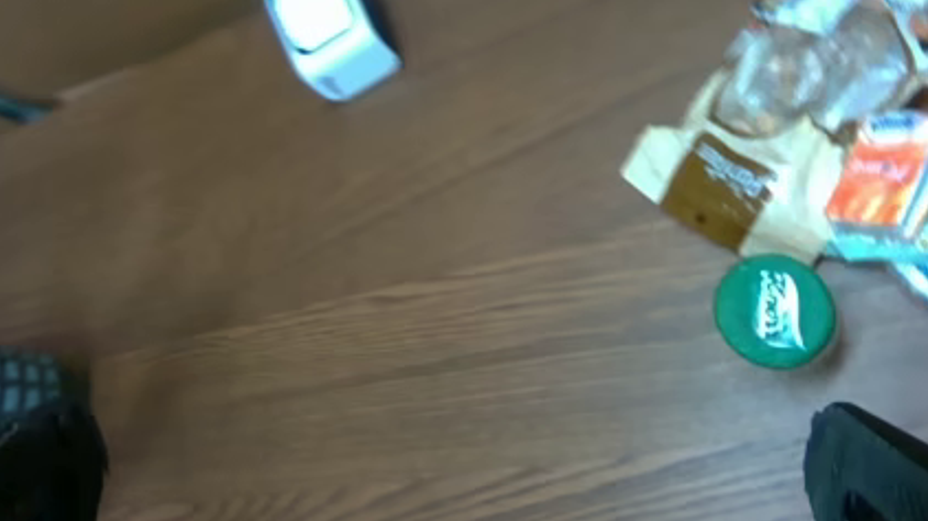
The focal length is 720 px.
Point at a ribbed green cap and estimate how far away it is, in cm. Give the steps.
Location: (775, 308)
Edge pixels: (776, 256), (776, 368)
Apparent span = 368 - 256 = 112 px
True span ≈ 6.4 cm
Distance = focal length · true span / apparent span = 720 · 6.4 / 112 = 41.1 cm
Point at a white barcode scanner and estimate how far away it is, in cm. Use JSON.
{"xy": [339, 56], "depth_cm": 67.8}
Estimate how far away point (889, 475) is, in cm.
7.7
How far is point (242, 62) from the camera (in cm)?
83.9
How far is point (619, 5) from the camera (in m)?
0.615
